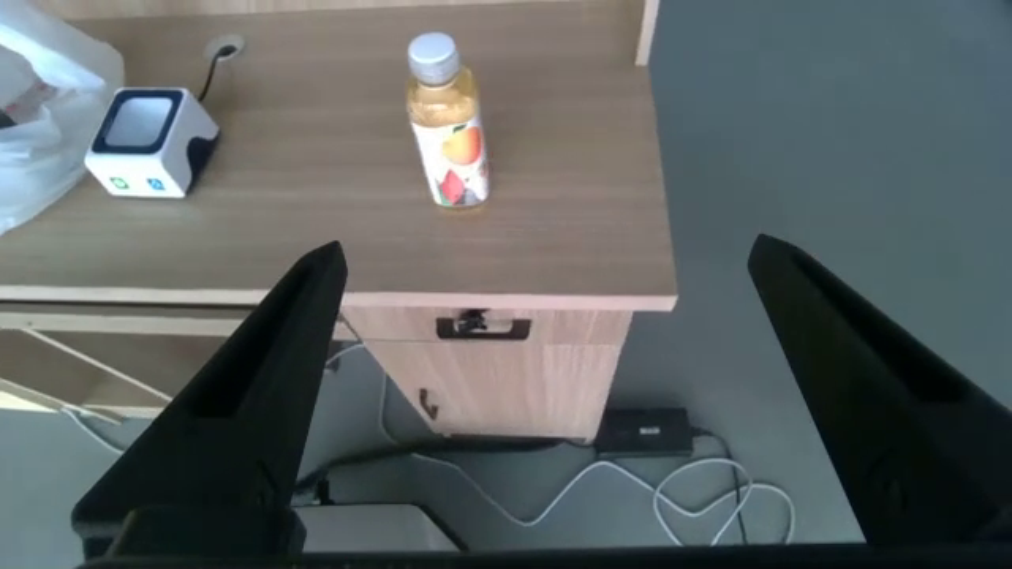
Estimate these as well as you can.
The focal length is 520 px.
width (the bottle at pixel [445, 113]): 6.0 cm
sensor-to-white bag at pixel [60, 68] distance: 62.2 cm
